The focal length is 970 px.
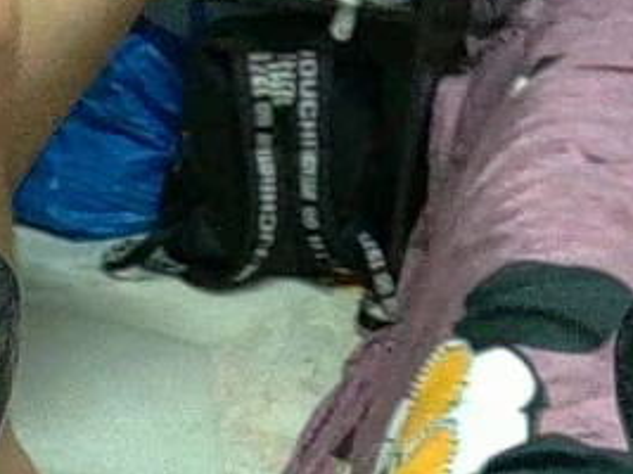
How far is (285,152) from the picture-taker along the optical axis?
1252mm

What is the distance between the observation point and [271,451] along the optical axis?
1.02 m

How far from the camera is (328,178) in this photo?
1.26 metres

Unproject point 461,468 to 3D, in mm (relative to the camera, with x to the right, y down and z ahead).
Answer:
(59, 95, 402)

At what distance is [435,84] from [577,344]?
842 mm

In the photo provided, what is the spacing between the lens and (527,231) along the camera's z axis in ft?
1.96

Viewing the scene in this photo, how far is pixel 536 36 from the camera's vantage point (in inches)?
42.94

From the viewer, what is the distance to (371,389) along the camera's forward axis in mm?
1044

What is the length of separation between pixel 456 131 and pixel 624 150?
53.1 centimetres

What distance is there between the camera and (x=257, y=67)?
48.41 inches

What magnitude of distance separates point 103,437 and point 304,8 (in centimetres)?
56.2

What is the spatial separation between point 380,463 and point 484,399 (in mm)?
89

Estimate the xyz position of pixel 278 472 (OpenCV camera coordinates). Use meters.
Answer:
(-0.040, 0.242, 0.993)

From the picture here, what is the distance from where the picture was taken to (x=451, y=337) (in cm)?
53.8

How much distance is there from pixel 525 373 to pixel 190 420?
0.67m

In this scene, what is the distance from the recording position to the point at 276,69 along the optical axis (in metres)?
1.23

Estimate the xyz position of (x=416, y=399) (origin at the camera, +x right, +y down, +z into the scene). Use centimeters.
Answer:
(5.3, 8.7, 52.3)
